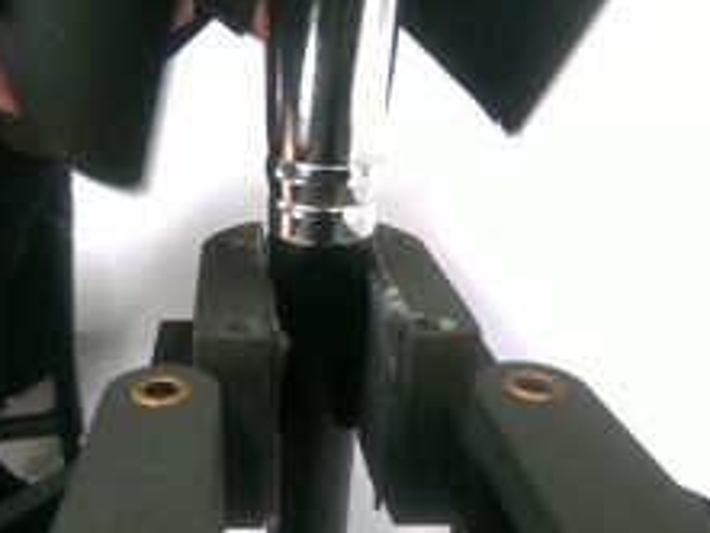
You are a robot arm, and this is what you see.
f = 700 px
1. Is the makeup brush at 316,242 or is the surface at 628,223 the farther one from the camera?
The surface at 628,223.
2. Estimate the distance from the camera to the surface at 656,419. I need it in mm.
~160 millimeters.
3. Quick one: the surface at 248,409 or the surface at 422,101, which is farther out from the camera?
The surface at 422,101.
